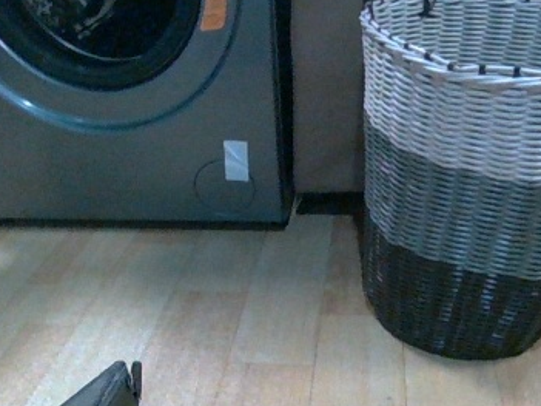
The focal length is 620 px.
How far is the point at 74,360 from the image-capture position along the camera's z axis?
89.6cm

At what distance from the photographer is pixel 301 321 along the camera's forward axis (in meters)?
0.937

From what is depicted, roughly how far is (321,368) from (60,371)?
14.45 inches

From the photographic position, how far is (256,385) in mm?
832

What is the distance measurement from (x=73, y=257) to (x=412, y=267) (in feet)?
2.083

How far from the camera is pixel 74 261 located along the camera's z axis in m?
1.116

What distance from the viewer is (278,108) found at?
105.6 centimetres

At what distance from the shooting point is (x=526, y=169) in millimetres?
671

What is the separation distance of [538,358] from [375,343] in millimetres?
234

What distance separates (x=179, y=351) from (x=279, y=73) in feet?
1.557

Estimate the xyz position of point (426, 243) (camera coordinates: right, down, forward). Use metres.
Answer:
(0.198, 0.051, 0.765)

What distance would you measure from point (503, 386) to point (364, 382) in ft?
0.619

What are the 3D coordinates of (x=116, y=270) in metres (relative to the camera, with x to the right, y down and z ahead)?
(-0.265, 0.119, 1.085)

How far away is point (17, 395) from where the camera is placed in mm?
844

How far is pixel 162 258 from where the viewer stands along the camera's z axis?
1.108m

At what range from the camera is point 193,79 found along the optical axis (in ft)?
3.353

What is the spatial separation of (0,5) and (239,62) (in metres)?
0.370

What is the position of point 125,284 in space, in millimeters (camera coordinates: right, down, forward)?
(-241, 138, 1048)
